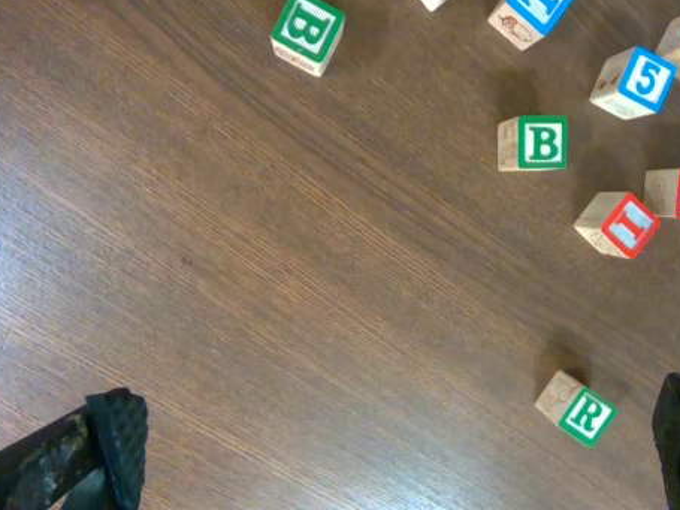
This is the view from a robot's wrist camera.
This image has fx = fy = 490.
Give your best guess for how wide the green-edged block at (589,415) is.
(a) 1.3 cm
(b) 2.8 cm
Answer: (b) 2.8 cm
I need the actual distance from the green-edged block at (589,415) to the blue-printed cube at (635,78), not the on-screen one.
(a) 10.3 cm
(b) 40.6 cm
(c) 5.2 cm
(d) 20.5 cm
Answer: (d) 20.5 cm
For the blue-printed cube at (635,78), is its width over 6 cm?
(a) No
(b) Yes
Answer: (a) No
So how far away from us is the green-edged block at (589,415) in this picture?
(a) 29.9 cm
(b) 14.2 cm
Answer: (a) 29.9 cm
